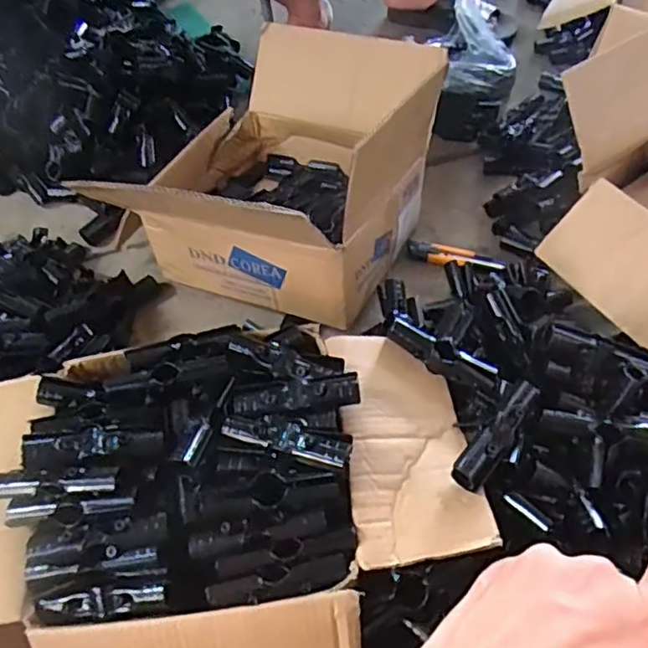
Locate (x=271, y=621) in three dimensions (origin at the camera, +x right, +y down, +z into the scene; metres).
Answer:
(-0.047, 0.270, 0.566)

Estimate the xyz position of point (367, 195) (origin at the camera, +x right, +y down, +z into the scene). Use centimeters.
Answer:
(5.2, -15.3, 74.3)

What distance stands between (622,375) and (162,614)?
0.541 m

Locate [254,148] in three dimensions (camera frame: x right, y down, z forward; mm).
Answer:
(-117, -294, 1047)

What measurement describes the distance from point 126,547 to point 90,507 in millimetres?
50

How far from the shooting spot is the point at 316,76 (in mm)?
977

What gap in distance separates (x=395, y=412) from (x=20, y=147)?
80.7cm

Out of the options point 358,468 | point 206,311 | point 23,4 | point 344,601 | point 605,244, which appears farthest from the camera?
point 23,4

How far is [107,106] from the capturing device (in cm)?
107.1

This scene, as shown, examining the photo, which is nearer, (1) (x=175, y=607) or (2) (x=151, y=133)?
(1) (x=175, y=607)

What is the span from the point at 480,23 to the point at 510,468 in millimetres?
910

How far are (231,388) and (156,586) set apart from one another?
0.207 m

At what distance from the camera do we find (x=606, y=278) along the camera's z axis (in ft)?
2.691

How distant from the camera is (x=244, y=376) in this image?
68.6 centimetres

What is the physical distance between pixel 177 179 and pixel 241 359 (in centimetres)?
39.3

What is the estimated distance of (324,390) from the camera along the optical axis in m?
0.641

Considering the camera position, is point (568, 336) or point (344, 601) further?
point (568, 336)

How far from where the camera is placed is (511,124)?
113.7 cm

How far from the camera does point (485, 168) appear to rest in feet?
3.579

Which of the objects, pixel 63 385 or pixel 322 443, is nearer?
pixel 322 443

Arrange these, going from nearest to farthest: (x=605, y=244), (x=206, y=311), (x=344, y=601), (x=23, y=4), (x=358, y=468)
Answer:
1. (x=344, y=601)
2. (x=358, y=468)
3. (x=605, y=244)
4. (x=206, y=311)
5. (x=23, y=4)

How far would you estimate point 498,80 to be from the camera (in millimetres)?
1170

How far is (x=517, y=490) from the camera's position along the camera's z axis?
63.2 centimetres
